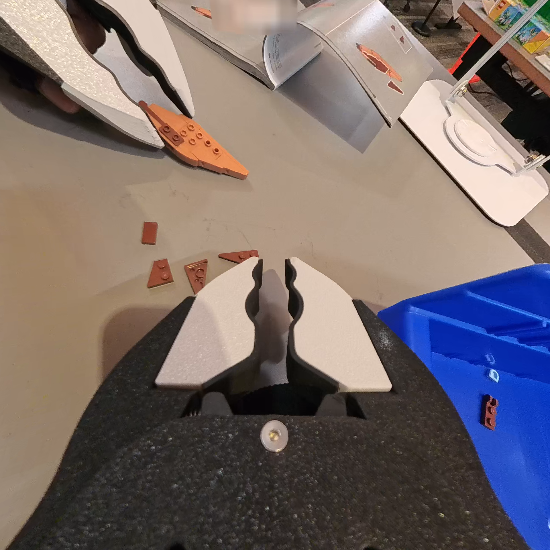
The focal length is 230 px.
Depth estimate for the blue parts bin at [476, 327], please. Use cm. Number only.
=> 13.1
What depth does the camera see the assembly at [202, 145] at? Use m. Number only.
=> 0.177
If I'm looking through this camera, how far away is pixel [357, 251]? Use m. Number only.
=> 0.197
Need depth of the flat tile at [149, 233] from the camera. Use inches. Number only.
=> 6.0
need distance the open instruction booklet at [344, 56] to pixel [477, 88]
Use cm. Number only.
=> 360.4
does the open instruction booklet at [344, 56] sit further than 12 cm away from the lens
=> Yes.
